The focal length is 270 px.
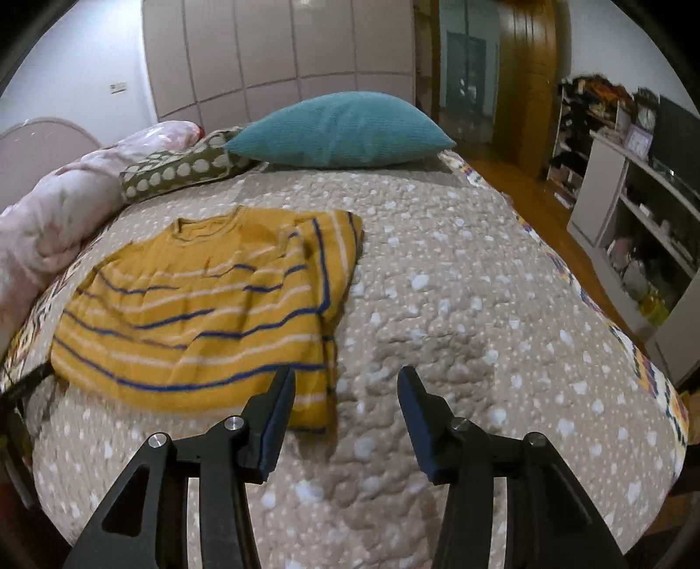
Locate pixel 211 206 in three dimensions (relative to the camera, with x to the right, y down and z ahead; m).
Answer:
(-0.251, -0.177, 0.436)

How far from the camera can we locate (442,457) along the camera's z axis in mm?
61

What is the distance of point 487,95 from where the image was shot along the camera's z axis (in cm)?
203.4

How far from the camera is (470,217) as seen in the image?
323 mm

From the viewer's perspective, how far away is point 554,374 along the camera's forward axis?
0.170 m

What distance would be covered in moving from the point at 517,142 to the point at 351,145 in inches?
101.07

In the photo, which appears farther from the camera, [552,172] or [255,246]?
[552,172]

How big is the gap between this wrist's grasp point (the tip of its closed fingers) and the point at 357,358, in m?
0.075

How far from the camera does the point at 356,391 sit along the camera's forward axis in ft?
0.606

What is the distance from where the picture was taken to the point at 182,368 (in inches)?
6.52

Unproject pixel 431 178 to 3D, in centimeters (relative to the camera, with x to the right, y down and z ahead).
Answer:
(15.3, -21.9, 42.6)

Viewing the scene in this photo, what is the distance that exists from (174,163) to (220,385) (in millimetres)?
583

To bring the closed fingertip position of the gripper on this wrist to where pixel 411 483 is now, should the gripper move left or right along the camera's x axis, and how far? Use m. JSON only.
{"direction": "right", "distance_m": 0.040}

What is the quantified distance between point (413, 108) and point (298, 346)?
490mm

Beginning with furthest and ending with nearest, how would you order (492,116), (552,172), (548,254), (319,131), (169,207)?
(492,116) > (552,172) > (169,207) > (319,131) > (548,254)

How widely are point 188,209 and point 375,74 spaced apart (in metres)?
1.873

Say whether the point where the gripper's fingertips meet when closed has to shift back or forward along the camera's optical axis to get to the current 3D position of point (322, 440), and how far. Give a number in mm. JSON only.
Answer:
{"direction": "forward", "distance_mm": 32}

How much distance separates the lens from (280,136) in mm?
417

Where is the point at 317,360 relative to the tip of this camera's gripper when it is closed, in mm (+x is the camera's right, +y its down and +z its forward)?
(-20, 4, 50)

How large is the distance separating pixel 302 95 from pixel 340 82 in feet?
1.009

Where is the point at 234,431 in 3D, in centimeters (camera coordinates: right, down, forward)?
(-3.3, 3.9, 6.9)

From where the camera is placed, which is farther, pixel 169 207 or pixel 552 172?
pixel 552 172

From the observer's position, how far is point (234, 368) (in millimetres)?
177

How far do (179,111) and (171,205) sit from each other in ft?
6.635

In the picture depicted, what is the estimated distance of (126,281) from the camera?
0.799 feet

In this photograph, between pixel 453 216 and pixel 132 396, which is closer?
pixel 132 396

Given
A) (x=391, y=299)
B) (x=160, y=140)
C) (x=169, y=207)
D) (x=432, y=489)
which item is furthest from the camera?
(x=160, y=140)
